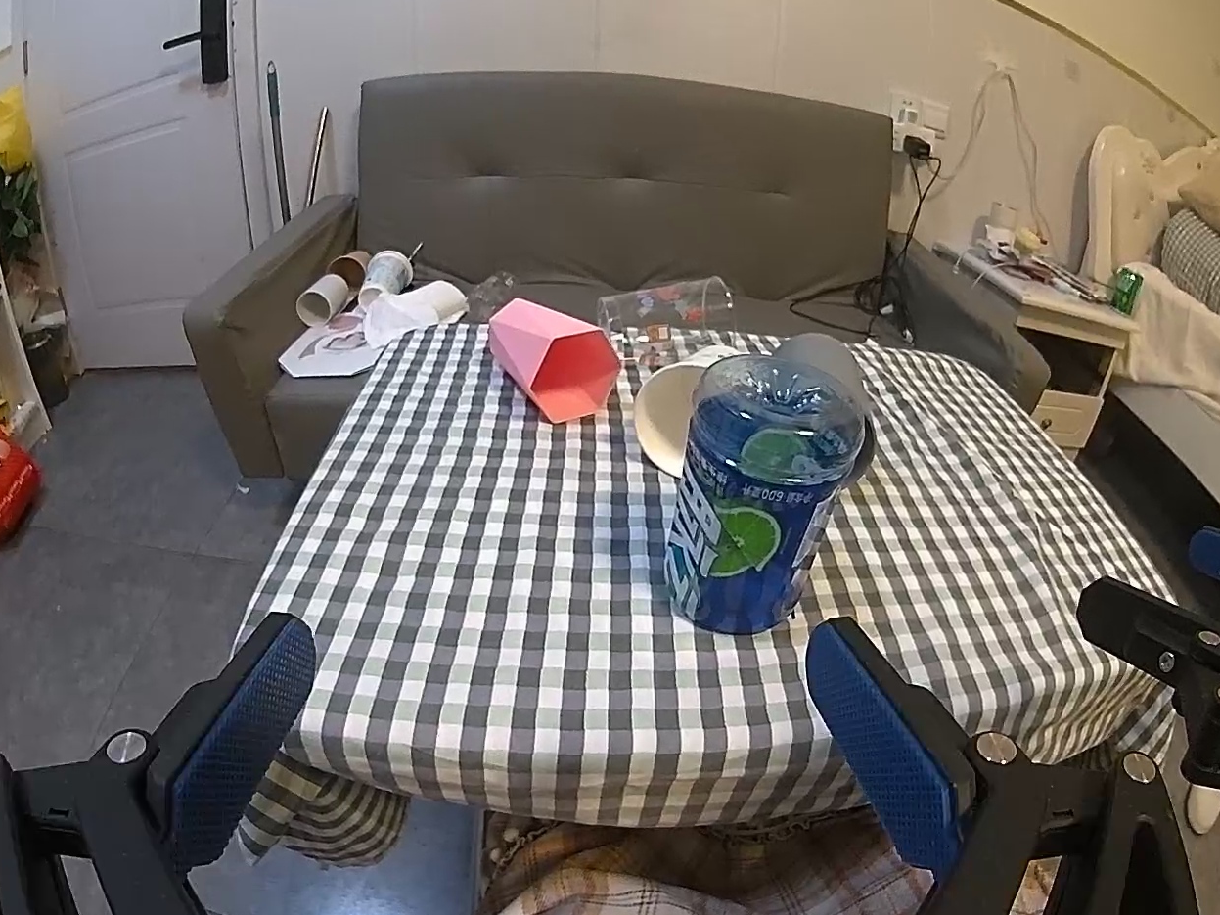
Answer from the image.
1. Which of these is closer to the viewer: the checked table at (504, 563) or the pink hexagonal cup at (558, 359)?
checked table
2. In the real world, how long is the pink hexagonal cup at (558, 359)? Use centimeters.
10
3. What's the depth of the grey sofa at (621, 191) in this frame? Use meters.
1.13
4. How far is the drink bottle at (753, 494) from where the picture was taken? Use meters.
0.21
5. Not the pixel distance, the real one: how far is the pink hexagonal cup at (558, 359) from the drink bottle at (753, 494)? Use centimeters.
19
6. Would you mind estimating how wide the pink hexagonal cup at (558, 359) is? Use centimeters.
6
